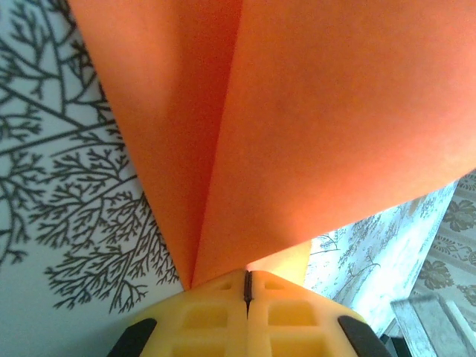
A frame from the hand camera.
**What is the separation between the fingertips and the orange paper at [346, 120]?**
about 6.0 cm

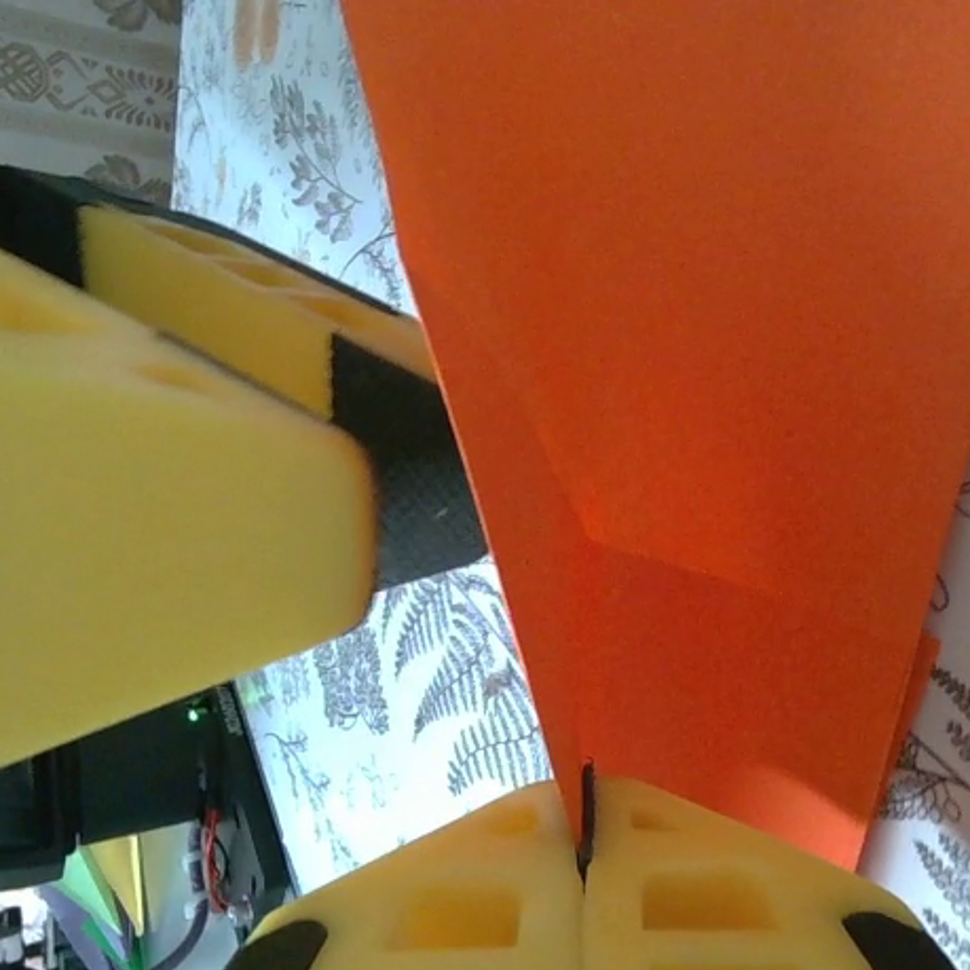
**What is the separation between the fingertips and the orange paper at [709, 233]?**
about 7.0 cm

